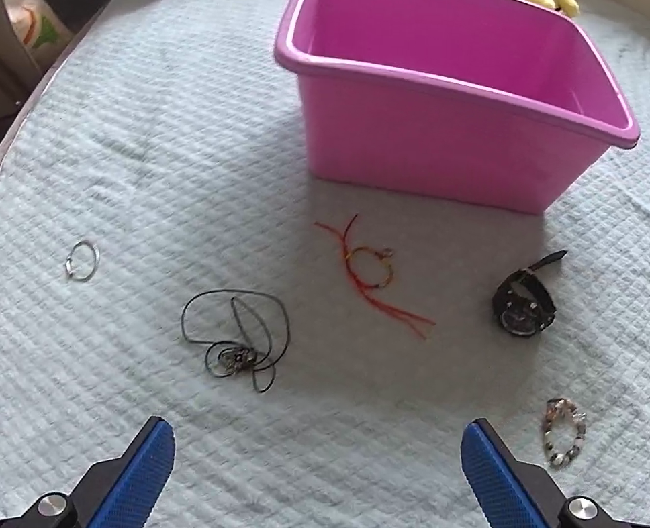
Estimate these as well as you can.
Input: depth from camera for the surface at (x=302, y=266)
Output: Approx. 0.427 metres
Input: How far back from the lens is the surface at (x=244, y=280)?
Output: Approx. 0.417 metres
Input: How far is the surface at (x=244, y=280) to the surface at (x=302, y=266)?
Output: Approx. 0.062 metres
